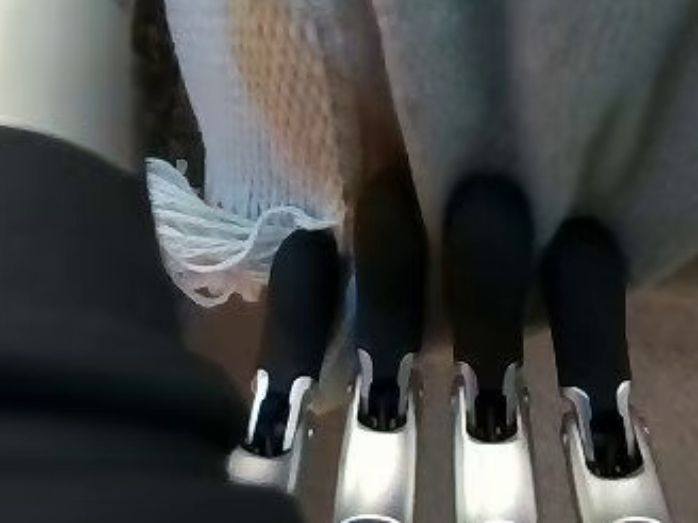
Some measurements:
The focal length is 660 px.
**Question:** The spot at (x=435, y=62) closer than 7 cm to the lens? Return JSON.
**Answer:** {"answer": false}

**Question:** whether the spot at (x=492, y=62) is farther from the viewer than the spot at (x=437, y=345)
Return JSON.
**Answer:** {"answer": false}

**Question:** Can you estimate how far the spot at (x=437, y=345) is from the spot at (x=284, y=398) in centimetres? Return JSON.
**Answer:** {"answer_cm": 2.9}

**Question:** Determine the distance from the spot at (x=290, y=283) to the spot at (x=360, y=160). [centimetres] Return JSON.
**Answer:** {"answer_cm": 2.6}

**Question:** What's the straight distance from the spot at (x=435, y=62) over to the spot at (x=467, y=152) in centimetres? Return JSON.
**Answer:** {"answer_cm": 1.7}

**Question:** Where along the depth axis is the spot at (x=290, y=283), counting from the camera in centimetres? Return JSON.
**Answer:** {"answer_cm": 12.2}

